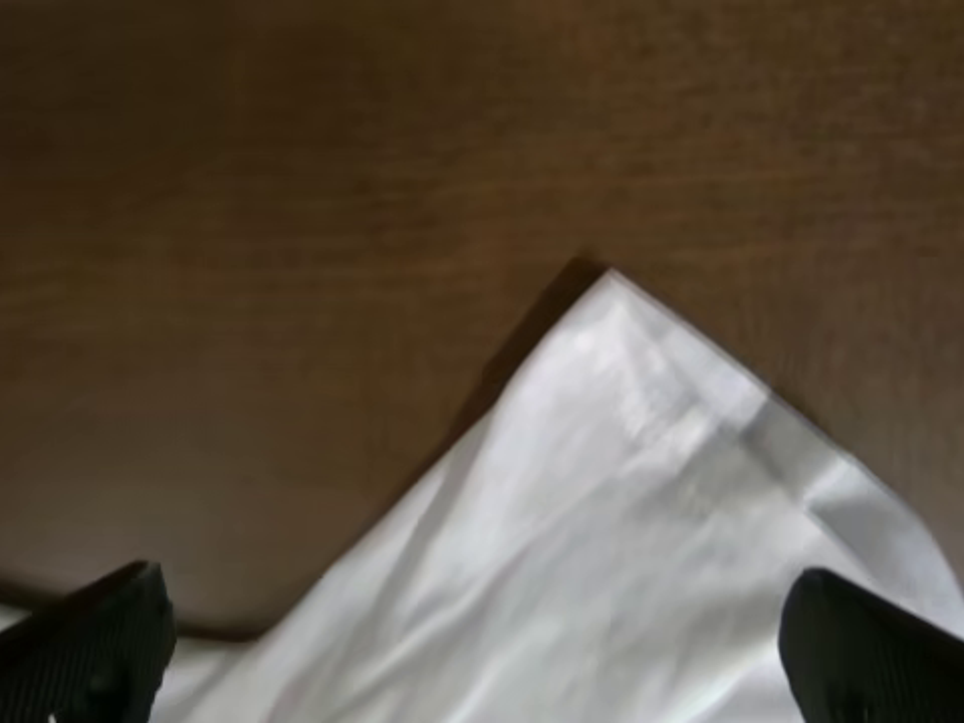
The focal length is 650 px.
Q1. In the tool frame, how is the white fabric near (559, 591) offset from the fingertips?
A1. Right 2.6 centimeters / down 8.5 centimeters / forward 8.9 centimeters

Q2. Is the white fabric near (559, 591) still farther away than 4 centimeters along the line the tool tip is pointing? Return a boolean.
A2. True

